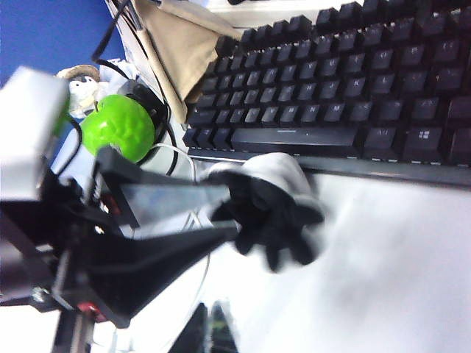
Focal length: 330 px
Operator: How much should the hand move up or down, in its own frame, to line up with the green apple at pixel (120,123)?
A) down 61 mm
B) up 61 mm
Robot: A
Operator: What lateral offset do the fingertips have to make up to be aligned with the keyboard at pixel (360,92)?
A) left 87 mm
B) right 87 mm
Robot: B
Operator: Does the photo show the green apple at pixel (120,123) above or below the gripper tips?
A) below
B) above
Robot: B
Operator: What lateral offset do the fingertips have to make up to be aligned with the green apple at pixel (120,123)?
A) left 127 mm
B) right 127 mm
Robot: A
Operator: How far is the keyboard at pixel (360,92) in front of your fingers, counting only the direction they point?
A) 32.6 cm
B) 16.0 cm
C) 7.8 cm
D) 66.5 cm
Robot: B
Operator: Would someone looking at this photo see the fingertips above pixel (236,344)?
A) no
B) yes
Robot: B
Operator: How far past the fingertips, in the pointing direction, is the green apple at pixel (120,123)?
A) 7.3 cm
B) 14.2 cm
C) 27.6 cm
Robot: C
